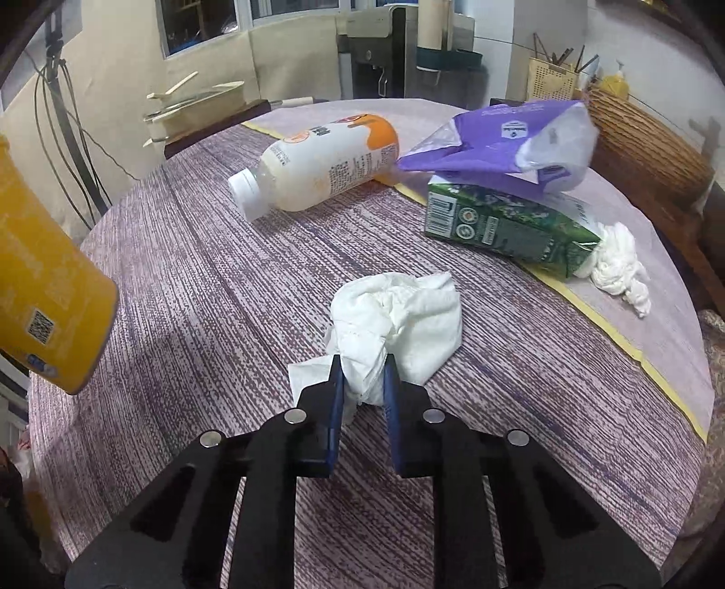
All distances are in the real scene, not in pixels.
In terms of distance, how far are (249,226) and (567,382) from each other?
0.836 feet

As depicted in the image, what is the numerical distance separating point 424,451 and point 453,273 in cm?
12.7

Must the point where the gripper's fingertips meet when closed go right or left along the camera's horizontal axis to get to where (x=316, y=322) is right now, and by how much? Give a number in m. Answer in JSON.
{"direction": "left", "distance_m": 0.027}

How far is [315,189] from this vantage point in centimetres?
19.4

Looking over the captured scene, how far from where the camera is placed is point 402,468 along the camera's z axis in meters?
0.06

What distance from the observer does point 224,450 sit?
0.202 feet

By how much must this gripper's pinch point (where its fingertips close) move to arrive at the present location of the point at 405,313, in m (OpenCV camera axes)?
(0.019, -0.027, 0.001)

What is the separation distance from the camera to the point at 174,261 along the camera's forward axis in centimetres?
19.5

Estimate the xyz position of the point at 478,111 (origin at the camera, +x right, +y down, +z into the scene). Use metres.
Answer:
(0.101, -0.158, 0.190)

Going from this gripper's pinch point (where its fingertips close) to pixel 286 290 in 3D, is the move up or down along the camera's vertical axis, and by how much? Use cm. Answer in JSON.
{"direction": "up", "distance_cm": 3.8}

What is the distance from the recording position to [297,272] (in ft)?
0.59

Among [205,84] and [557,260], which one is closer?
[557,260]

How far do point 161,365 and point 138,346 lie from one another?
32 millimetres

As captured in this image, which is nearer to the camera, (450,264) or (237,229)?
(450,264)

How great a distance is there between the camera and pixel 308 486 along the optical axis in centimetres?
10.3

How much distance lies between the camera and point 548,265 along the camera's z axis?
15.9 centimetres

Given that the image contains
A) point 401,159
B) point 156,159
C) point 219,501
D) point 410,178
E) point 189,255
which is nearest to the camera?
point 219,501

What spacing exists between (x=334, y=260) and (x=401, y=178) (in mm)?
119

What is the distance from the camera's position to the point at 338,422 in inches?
3.27

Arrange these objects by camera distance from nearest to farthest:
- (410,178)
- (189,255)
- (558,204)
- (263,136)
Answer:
(558,204) → (189,255) → (410,178) → (263,136)

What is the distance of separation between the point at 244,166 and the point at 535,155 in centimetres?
30.3

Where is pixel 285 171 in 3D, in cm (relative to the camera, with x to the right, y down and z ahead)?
(-5.5, -8.5, 17.8)

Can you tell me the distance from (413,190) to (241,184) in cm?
14.4

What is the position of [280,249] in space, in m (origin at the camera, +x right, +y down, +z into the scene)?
(-0.060, -0.031, 0.194)

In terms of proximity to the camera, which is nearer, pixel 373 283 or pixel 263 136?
pixel 373 283

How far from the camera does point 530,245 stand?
0.16 meters

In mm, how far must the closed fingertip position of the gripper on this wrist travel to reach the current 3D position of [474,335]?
66
